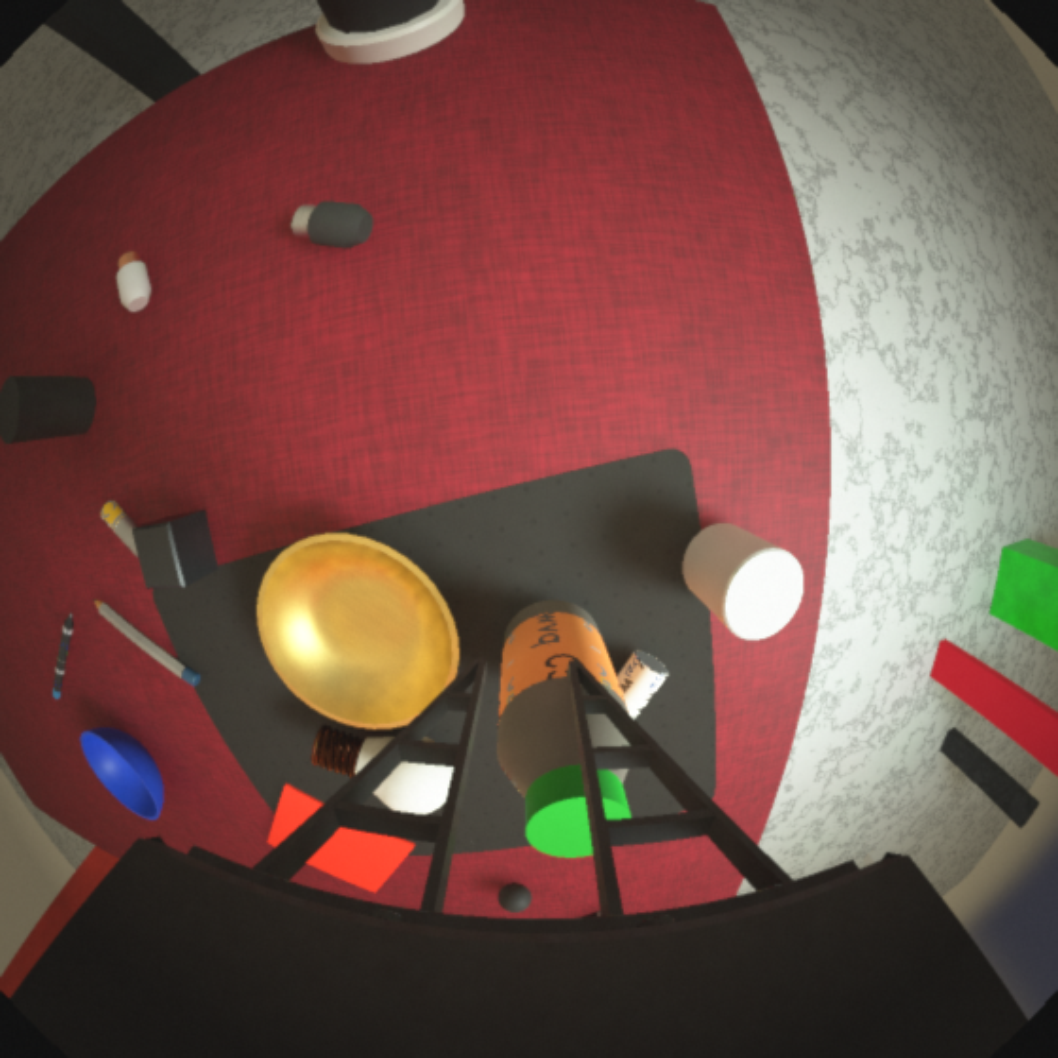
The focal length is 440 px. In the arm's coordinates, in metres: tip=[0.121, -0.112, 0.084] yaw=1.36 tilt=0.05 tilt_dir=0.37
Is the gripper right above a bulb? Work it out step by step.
Bulb: pixel (401, 786)
Spot straight below the gripper: (524, 591)
Error right in the image: about -0.060 m
Error up in the image: about -0.092 m
Image right, in the arm's axes = (cos(yaw), sin(yaw)) = (cos(1.36), sin(1.36)) = (0.209, 0.978)
Image up, in the arm's axes = (-sin(yaw), cos(yaw)) = (-0.978, 0.209)
Move = error right * image right + error up * image up = -0.060 * (0.209, 0.978) + (-0.092) * (-0.978, 0.209) = (0.077, -0.078) m
Goal = tip + move = (0.121, -0.112) + (0.077, -0.078) = (0.198, -0.190) m
Length of the move = sqrt(0.077^2 + (-0.078)^2) = 0.110 m
Lined up (within 0.02 m)? 0.110 >= 0.02, so no
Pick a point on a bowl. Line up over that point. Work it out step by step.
Bowl: pixel (356, 630)
Spot straight below the gripper: (524, 591)
Error right in the image: about -0.085 m
Error up in the image: about -0.022 m
Image right, in the arm's axes = (cos(yaw), sin(yaw)) = (cos(1.36), sin(1.36)) = (0.209, 0.978)
Image up, in the arm's axes = (-sin(yaw), cos(yaw)) = (-0.978, 0.209)
Move = error right * image right + error up * image up = -0.085 * (0.209, 0.978) + (-0.022) * (-0.978, 0.209) = (0.004, -0.088) m
Goal = tip + move = (0.121, -0.112) + (0.004, -0.088) = (0.125, -0.200) m
Length of the move = sqrt(0.004^2 + (-0.088)^2) = 0.088 m
Lined up already (within 0.02 m)? 0.088 >= 0.02, so no
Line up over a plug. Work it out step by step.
Plug: pixel (333, 223)
Spot straight below the gripper: (524, 591)
Error right in the image: about -0.087 m
Error up in the image: about 0.173 m
Image right, in the arm's axes = (cos(yaw), sin(yaw)) = (cos(1.36), sin(1.36)) = (0.209, 0.978)
Image up, in the arm's axes = (-sin(yaw), cos(yaw)) = (-0.978, 0.209)
Move = error right * image right + error up * image up = -0.087 * (0.209, 0.978) + 0.173 * (-0.978, 0.209) = (-0.187, -0.049) m
Goal = tip + move = (0.121, -0.112) + (-0.187, -0.049) = (-0.066, -0.161) m
Length of the move = sqrt((-0.187)^2 + (-0.049)^2) = 0.193 m
Lined up already (within 0.02 m)? 0.193 >= 0.02, so no
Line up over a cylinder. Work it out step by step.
Cylinder: pixel (743, 580)
Spot straight below the gripper: (524, 591)
Error right in the image: about 0.086 m
Error up in the image: about 0.023 m
Image right, in the arm's axes = (cos(yaw), sin(yaw)) = (cos(1.36), sin(1.36)) = (0.209, 0.978)
Image up, in the arm's axes = (-sin(yaw), cos(yaw)) = (-0.978, 0.209)
Move = error right * image right + error up * image up = 0.086 * (0.209, 0.978) + 0.023 * (-0.978, 0.209) = (-0.005, 0.089) m
Goal = tip + move = (0.121, -0.112) + (-0.005, 0.089) = (0.116, -0.023) m
Length of the move = sqrt((-0.005)^2 + 0.089^2) = 0.089 m
Lined up already (within 0.02 m)? 0.089 >= 0.02, so no
